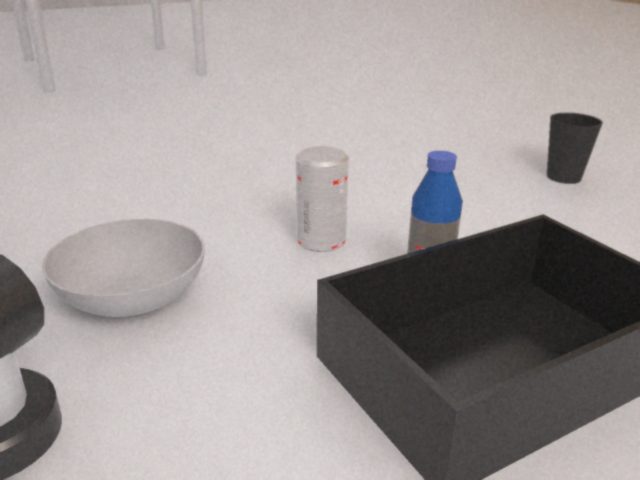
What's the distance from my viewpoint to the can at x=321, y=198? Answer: 746 mm
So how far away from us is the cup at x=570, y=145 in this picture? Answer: 958 mm
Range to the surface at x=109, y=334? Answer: 628 mm
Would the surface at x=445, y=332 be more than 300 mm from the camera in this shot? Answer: Yes
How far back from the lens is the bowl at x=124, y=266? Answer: 730 mm
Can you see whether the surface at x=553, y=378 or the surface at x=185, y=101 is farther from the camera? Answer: The surface at x=185, y=101
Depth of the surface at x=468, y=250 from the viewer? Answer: 639 mm
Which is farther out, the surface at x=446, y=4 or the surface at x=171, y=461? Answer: The surface at x=446, y=4
